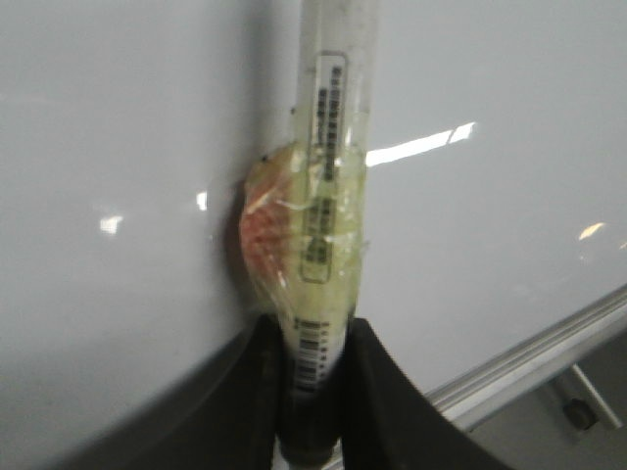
What depth would a depth sensor at the camera report for point (564, 107), in centimetres? Digits only.
Answer:
16.2
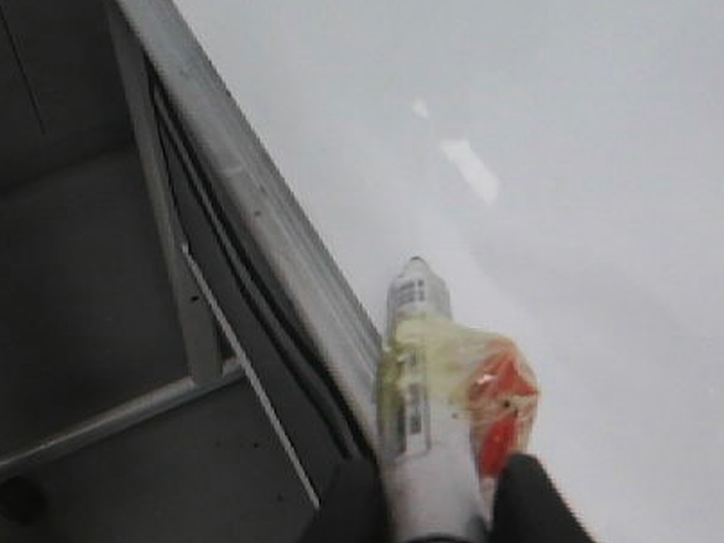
What depth would a depth sensor at the camera report for point (266, 542), in centimetres? Digits only.
Answer:
111.7
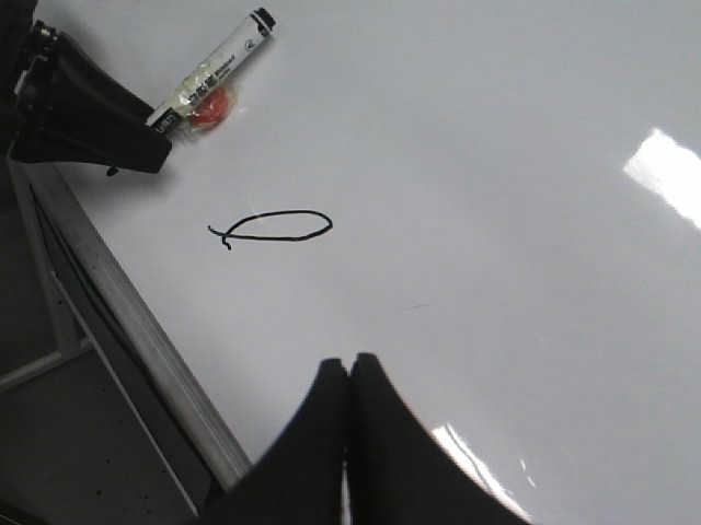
What depth would a depth sensor at the camera report for point (379, 50), in centimetres? Digits only.
Answer:
31.6
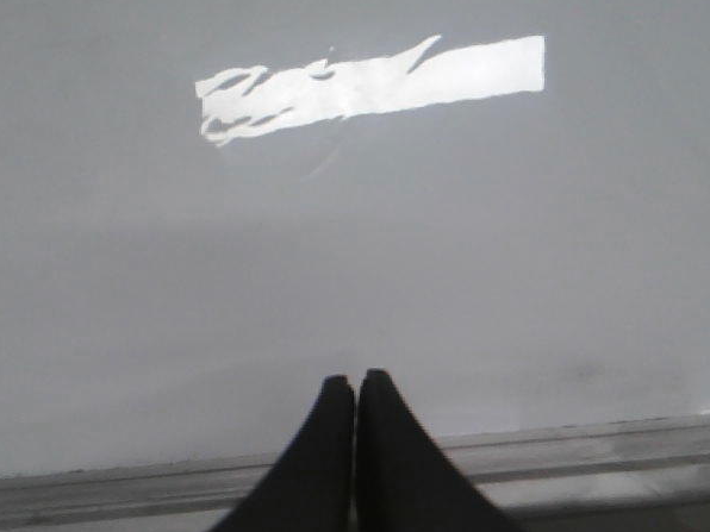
What depth would a depth sensor at the camera report for point (17, 526), in centimetres? Digits only.
Answer:
14.4
